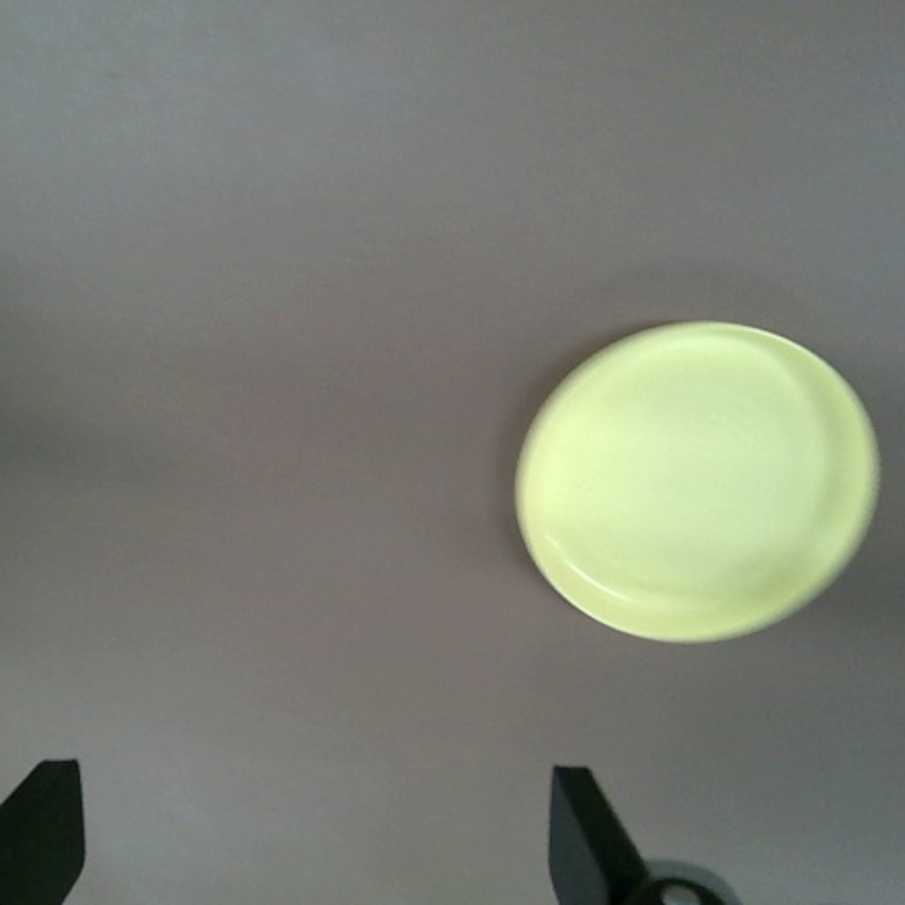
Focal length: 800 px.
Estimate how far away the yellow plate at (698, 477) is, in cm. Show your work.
Real size ≈ 19.0 cm
Edge pixels: (518, 482), (877, 482)
Apparent size = 877 - 518 = 359 px
Distance = focal length × real size / apparent size = 800 × 19.0 / 359 = 42.3 cm
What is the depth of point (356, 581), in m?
0.498
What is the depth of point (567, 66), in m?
0.386
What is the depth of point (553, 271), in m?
0.419
